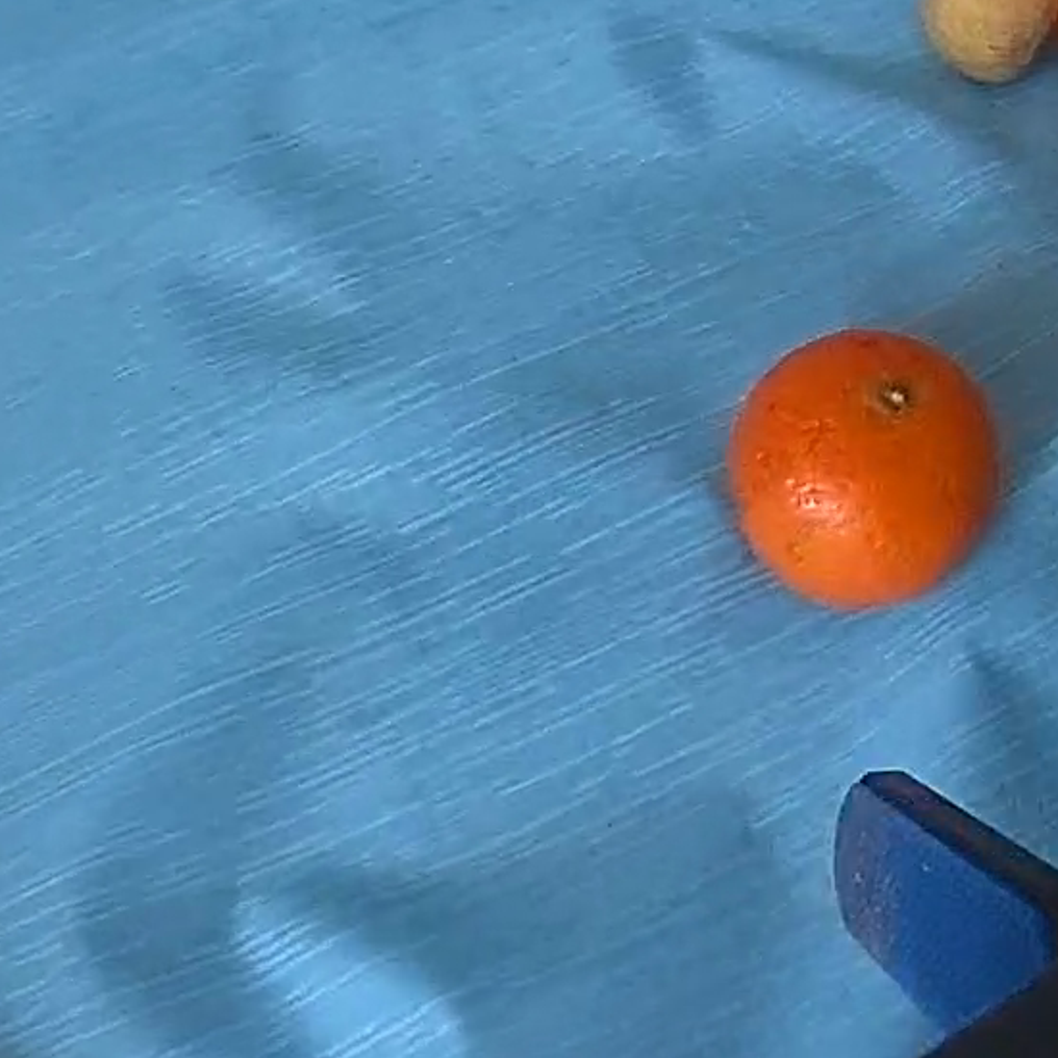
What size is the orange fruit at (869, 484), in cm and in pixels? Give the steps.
Real size ≈ 3.6 cm
Opposite edges: (821, 337), (907, 597)
Size in pixels = √((907 − 821)² + (597 − 337)²) = 274 px
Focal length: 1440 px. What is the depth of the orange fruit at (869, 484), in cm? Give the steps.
Depth = focal length × real size / size in pixels = 1440 × 3.6 / 274 = 18.9 cm
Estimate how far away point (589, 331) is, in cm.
21.7
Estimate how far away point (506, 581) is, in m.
0.198
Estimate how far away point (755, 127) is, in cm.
23.4
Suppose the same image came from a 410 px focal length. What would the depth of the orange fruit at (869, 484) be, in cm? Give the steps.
Depth = focal length × real size / size in pixels = 410 × 3.6 / 274 = 5.4 cm
